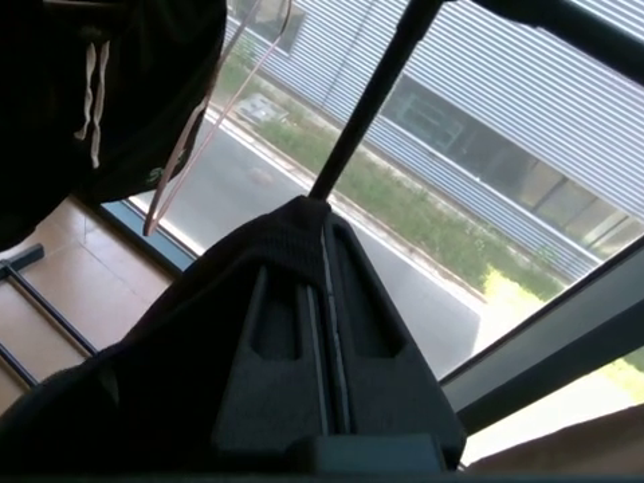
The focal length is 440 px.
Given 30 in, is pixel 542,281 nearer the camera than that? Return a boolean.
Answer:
False
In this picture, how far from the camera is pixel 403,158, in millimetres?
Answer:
It's roughly 996 mm from the lens.
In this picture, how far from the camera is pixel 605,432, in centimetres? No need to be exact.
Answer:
Estimated at 83 cm.
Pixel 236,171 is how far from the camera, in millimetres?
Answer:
1254 mm.
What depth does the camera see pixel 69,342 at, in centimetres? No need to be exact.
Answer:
That's 114 cm.
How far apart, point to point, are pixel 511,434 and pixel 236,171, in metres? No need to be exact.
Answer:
Looks like 0.99 m.
